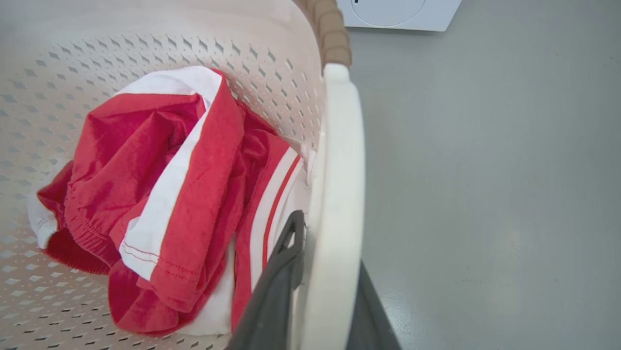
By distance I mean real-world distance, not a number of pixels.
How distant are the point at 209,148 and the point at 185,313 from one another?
0.384 feet

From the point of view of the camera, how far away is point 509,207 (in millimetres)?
183

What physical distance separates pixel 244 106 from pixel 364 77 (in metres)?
0.12

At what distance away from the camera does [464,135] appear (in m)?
0.20

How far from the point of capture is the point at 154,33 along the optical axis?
0.435 feet

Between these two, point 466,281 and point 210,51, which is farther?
point 466,281

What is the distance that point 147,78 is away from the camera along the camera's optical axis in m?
0.16

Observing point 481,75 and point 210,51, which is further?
point 481,75

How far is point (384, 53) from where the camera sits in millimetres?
220

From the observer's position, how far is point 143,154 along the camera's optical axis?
0.17 metres

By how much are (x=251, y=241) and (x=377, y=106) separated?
0.16m

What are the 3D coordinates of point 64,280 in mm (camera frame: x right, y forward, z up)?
(-224, 206, -96)

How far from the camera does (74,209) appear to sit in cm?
16.2

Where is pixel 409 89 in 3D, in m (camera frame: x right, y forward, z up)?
(0.090, 0.213, 0.076)

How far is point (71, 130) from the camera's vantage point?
7.88 inches

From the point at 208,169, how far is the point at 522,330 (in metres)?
0.25

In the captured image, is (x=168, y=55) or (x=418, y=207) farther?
(x=418, y=207)

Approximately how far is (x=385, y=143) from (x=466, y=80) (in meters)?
0.09

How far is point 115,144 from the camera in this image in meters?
0.17

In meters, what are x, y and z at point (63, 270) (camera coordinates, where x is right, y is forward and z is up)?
(-0.225, 0.207, -0.087)

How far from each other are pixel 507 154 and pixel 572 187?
0.05 m
